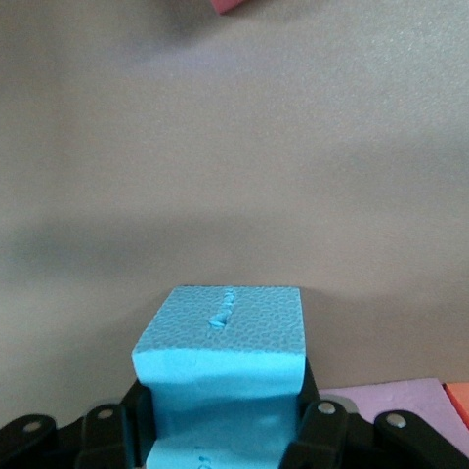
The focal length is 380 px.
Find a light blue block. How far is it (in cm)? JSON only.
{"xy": [219, 356], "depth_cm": 12.2}
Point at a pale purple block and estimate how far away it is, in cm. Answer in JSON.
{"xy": [423, 398], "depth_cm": 17.1}
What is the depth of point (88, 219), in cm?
18.1
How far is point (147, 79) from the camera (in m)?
0.163
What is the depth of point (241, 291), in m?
0.173
